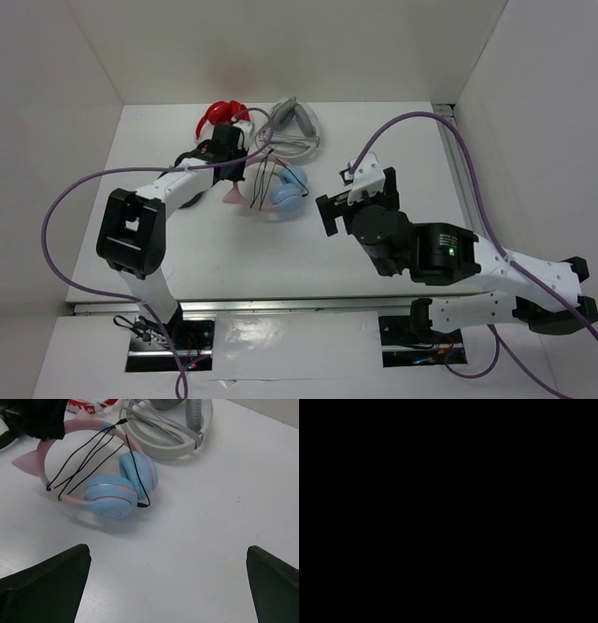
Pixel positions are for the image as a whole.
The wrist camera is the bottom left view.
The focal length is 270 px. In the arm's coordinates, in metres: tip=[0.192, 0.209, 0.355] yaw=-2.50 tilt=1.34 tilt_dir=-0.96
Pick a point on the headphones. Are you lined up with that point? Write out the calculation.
Headphones: pixel (107, 494)
Where the gripper would land if lowered straight down: (147, 621)
Gap right in the image ≈ -0.074 m
Gap up in the image ≈ 0.178 m
Image right, in the arm's axes = (cos(yaw), sin(yaw)) = (cos(-2.50), sin(-2.50)) = (-0.801, -0.598)
Image up, in the arm's axes = (-sin(yaw), cos(yaw)) = (0.598, -0.801)
Move = gap right × image right + gap up × image up = -0.074 × (-0.801, -0.598) + 0.178 × (0.598, -0.801) = (0.166, -0.098) m
Goal = tip + move = (0.192, 0.209) + (0.166, -0.098) = (0.358, 0.111) m
Distance to move = √(0.166² + (-0.098)²) = 0.193 m
Lined up (within 0.02 m)? 0.193 ≥ 0.02, so no
